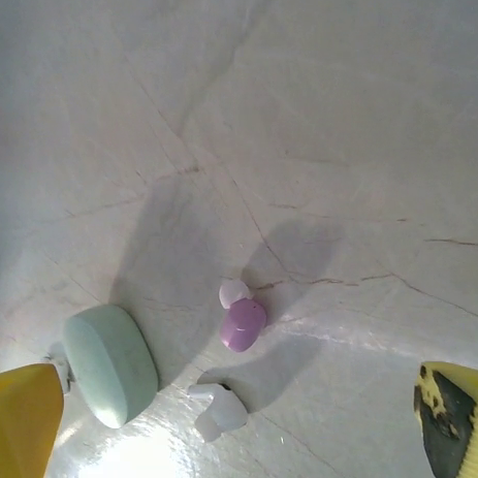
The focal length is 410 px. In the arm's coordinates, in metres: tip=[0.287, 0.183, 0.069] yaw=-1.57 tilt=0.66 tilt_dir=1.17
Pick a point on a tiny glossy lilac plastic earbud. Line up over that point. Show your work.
Tiny glossy lilac plastic earbud: at (246, 320)
Spot straight below the gripper: (334, 304)
Gap right in the picture ≈ -0.030 m
Gap up in the picture ≈ -0.009 m
Picture right, in the arm's axes = (cos(yaw), sin(yaw)) = (cos(-1.57), sin(-1.57)) = (0.001, -1.000)
Picture up, in the arm's axes = (-sin(yaw), cos(yaw)) = (1.000, 0.001)
Move = gap right · picture right + gap up · picture up = -0.030 · (0.001, -1.000) + (-0.009) · (1.000, 0.001) = (-0.009, 0.030) m
New position = tip + move = (0.287, 0.183) + (-0.009, 0.030) = (0.278, 0.213) m
Length of the move = √((-0.009)² + 0.030²) = 0.031 m
Lined up already (within 0.02 m)? 0.031 ≥ 0.02, so no
